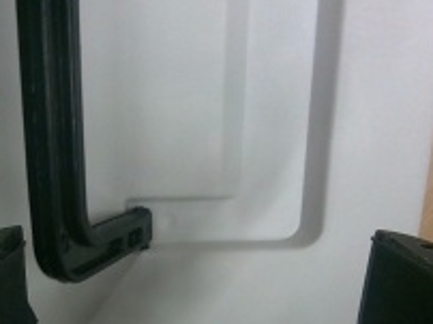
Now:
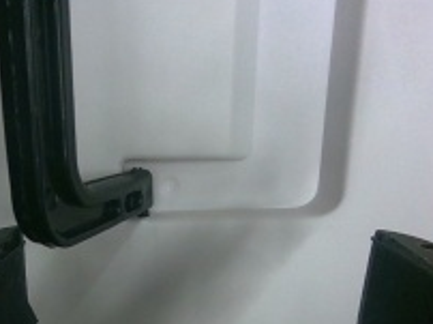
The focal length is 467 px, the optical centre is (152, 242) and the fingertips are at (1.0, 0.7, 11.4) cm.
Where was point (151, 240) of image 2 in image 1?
[151, 269]
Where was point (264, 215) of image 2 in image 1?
[253, 247]
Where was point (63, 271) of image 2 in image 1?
[73, 300]
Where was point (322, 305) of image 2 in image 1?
out of view
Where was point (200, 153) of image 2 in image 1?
[194, 193]
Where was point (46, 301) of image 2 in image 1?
[57, 323]
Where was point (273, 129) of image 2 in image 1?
[259, 168]
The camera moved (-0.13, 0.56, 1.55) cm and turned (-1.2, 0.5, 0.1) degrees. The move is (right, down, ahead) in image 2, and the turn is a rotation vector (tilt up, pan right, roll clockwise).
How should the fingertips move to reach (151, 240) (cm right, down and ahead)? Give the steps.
In image 1: (151, 269)
Lens distortion: small
Without the rotation = (151, 269) rotated by (1.2, -0.5, -0.1) degrees = (147, 259)
Shift in y = 259 - 240 = 19 px
Pixels from centre = 259 - 242 = 17 px
Depth = (focal length * move down - pixels from centre * move ahead) / shift = (467 * 0.56 - 17 * 1.55) / 19 = (261.52 - 26.35) / 19 = 235.17 / 19 = 12.4 cm
Right of the camera = (x - centre x) * depth / focal length = (151 - 152) * 12.4 / 467 = 0.0 cm
Down from the camera = (y - centre y) * depth / focal length = (240 - 242) * 12.4 / 467 = -0.1 cm
Offset = (right, down, depth) - fingertips = (0.0, -0.1, 12.4) - (1.0, 0.7, 11.4) = (-1.0, -0.8, 1.0) cm
Is that point where the fingertips would close? maybe
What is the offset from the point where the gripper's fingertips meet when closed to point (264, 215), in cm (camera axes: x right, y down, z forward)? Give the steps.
In image 1: (253, 247)
Lens distortion: small
Without the rotation = (253, 247) rotated by (1.2, -0.5, -0.1) degrees = (249, 237)
Shift in y = 237 - 215 = 22 px
Pixels from centre = 237 - 242 = -5 px
Depth = (focal length * move down - pixels from centre * move ahead) / shift = (467 * 0.56 - (-5) * 1.55) / 22 = (261.52 - (-7.75)) / 22 = 269.27 / 22 = 12.2 cm
Right of the camera = (x - centre x) * depth / focal length = (264 - 152) * 12.2 / 467 = 2.9 cm
Down from the camera = (y - centre y) * depth / focal length = (215 - 242) * 12.2 / 467 = -0.7 cm
Offset = (right, down, depth) - fingertips = (2.9, -0.7, 12.2) - (1.0, 0.7, 11.4) = (1.9, -1.4, 0.8) cm
Is that point where the fingertips would close? maybe
